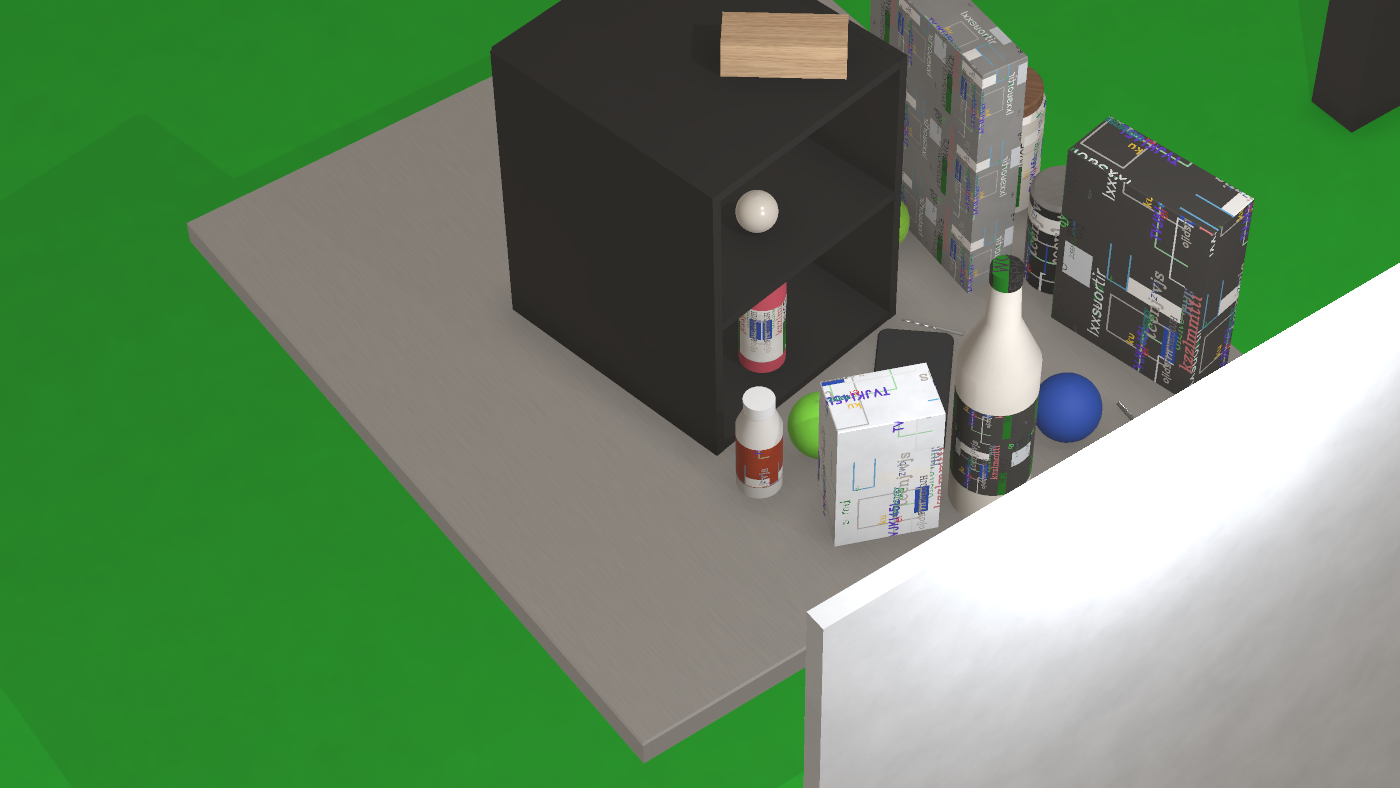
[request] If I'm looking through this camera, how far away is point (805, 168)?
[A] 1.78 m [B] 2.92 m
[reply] [B]
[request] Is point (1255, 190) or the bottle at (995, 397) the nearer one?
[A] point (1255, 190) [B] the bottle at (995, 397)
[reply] [B]
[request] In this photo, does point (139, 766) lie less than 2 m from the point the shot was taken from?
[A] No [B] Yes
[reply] [A]
